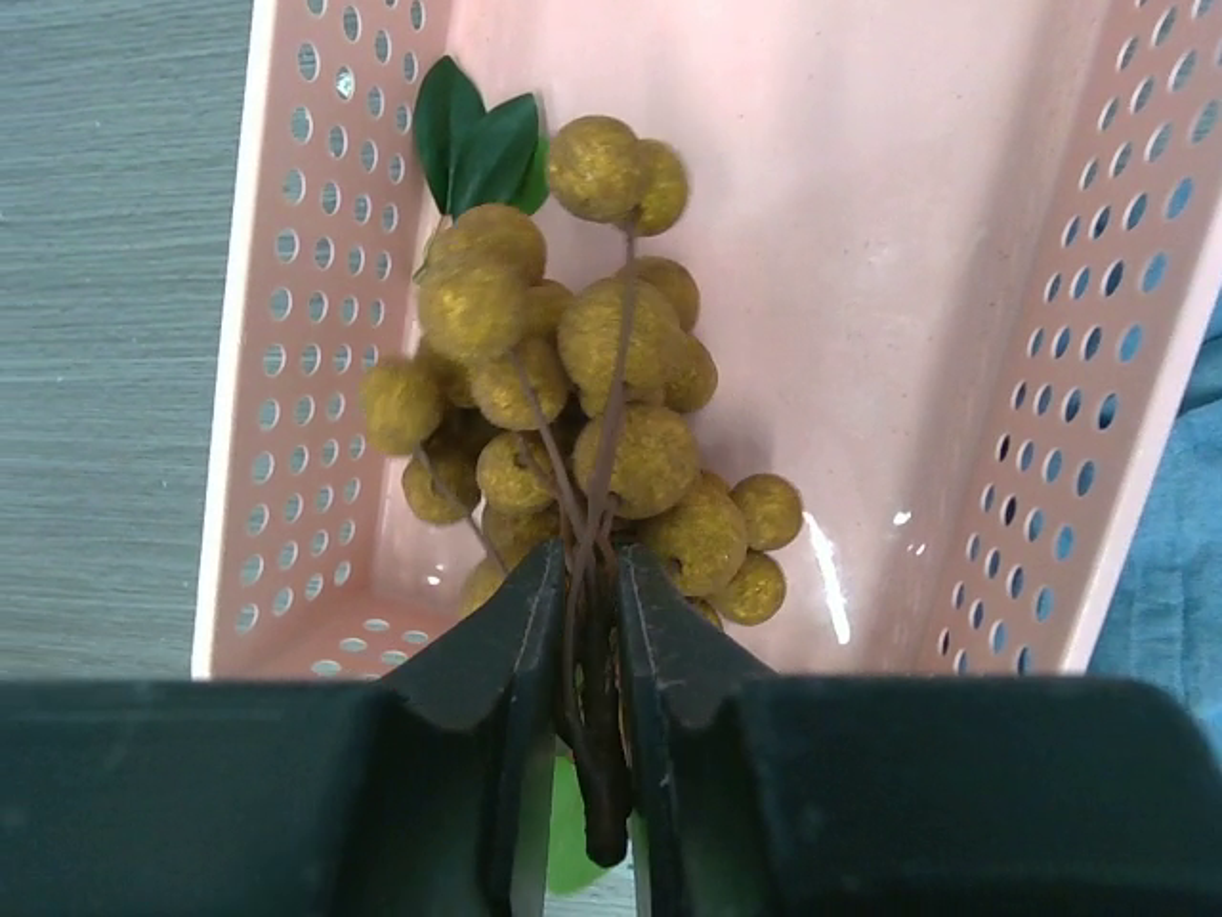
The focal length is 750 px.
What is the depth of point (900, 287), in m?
0.226
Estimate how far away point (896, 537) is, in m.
0.237
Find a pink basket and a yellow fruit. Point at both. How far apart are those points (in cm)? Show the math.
Pink basket: at (948, 239), depth ≈ 22.1 cm
Yellow fruit: at (596, 163), depth ≈ 15.3 cm
Difference in the image plane ≈ 10.4 cm
Depth difference = 22.1 - 15.3 = 6.8 cm
Straight-line distance = √(difference in the image plane² + depth difference²) = √(10.4² + 6.8²) = 12.4 cm
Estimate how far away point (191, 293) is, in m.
0.277
